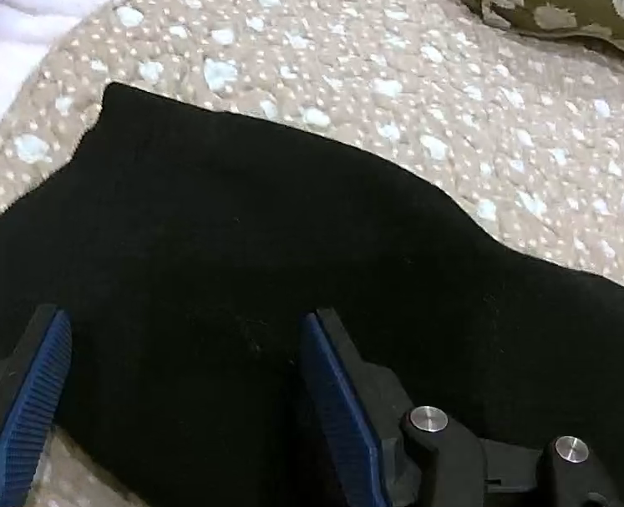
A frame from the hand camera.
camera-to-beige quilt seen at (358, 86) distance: 261 mm
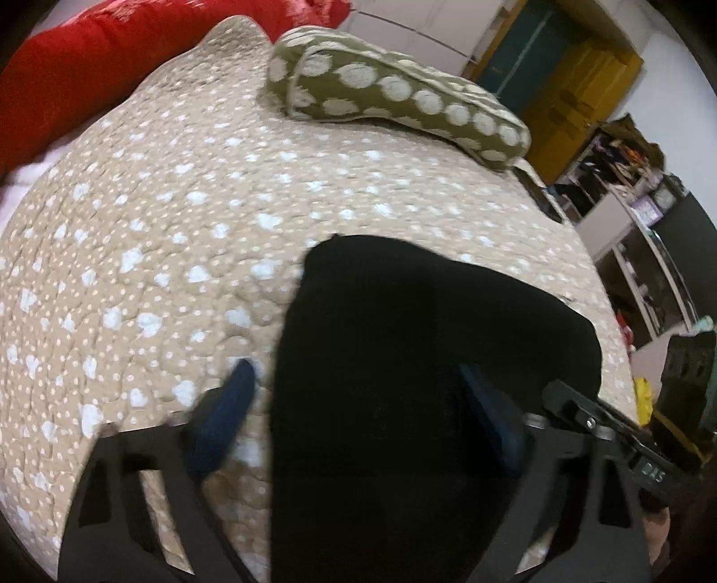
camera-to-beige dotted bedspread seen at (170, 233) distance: 142 mm
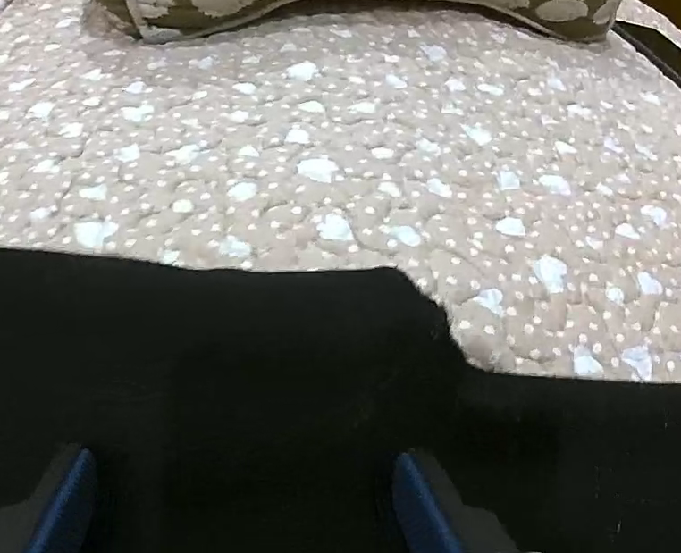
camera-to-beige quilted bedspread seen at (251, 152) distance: 236 mm
